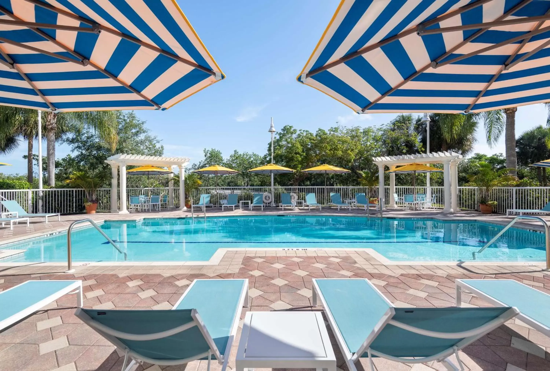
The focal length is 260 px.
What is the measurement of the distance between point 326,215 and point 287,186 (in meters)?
5.33

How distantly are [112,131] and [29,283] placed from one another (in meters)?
14.4

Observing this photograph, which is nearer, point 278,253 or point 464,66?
point 464,66

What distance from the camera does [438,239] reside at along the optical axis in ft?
23.0

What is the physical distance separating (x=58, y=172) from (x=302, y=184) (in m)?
17.6

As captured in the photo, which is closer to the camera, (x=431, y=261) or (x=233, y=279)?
(x=233, y=279)

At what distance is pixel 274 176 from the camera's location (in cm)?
1841

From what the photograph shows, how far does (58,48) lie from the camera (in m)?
2.69

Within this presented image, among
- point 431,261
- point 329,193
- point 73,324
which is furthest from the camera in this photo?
point 329,193

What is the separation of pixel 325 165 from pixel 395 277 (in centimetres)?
1038

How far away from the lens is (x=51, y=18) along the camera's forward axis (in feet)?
7.75

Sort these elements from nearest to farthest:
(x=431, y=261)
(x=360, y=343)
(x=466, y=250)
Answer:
(x=360, y=343) → (x=431, y=261) → (x=466, y=250)

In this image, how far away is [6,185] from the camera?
1229 centimetres

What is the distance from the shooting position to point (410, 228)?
8.75 metres

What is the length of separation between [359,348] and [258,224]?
845 centimetres

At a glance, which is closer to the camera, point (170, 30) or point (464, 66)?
point (170, 30)

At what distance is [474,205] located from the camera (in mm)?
12422

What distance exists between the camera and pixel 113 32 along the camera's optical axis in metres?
2.28

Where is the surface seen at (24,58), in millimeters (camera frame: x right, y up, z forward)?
(-2546, 1294, 2666)

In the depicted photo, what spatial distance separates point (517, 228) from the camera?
8156 mm

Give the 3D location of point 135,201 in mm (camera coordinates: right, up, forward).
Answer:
(-6866, -799, 12938)

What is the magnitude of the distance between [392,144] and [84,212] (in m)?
19.6

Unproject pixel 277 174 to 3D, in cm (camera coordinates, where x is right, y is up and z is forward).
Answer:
(14, 76, 1742)
